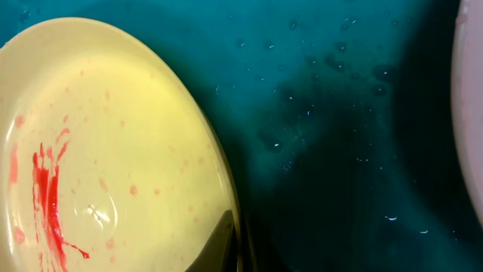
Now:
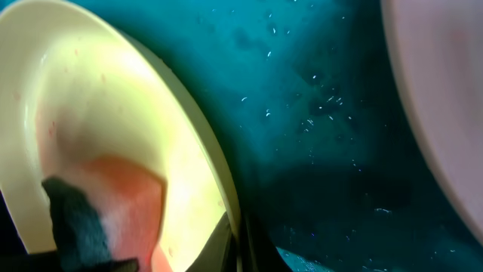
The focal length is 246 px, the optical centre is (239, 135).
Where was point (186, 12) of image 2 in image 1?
[234, 56]
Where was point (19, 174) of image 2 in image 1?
out of view
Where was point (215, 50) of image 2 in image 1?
[259, 93]
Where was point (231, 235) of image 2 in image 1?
on the gripper
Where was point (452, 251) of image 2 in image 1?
on the gripper
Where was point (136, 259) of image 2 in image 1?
out of view
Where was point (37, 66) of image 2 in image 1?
[52, 79]
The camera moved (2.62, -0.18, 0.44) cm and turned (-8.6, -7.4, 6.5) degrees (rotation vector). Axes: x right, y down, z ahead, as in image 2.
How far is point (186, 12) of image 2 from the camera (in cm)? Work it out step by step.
In image 1: (234, 56)
Lens distortion: small
With the camera's turn undone = (234, 56) rotated by (8.6, 7.4, -6.5) degrees = (255, 12)
Shift in x = 255 − 186 = 69 px
Pixels from centre = 255 − 239 = 16 px
Depth = (focal length × move right − pixels from centre × move ahead) ÷ shift = (246 × 2.62 − 16 × 0.44) ÷ 69 = (644.52 − 7.04) ÷ 69 = 637.48 ÷ 69 = 9.2 cm
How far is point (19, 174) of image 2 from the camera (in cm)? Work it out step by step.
In image 1: out of view, so can't triangulate
Depth by eye ≈ 17.0 cm
